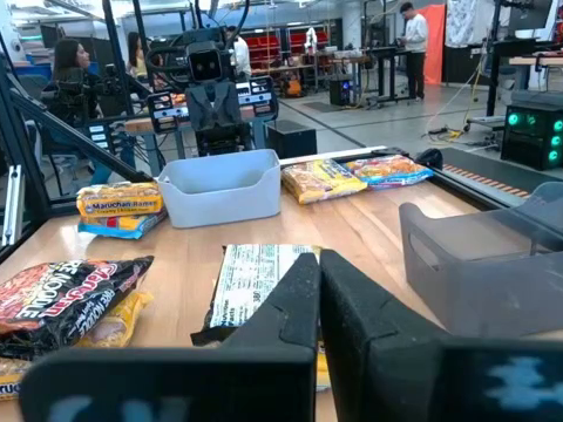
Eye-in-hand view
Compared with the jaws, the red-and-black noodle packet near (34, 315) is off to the left.
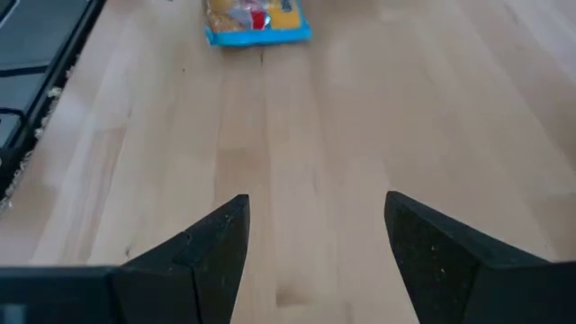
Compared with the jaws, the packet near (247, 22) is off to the left.
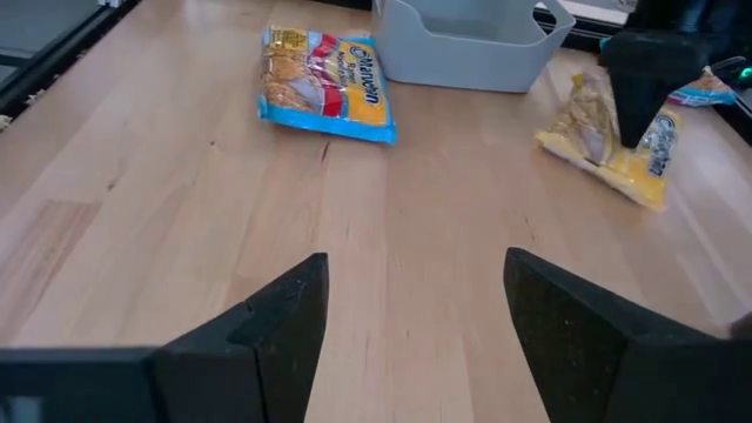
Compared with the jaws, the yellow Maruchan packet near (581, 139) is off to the right.
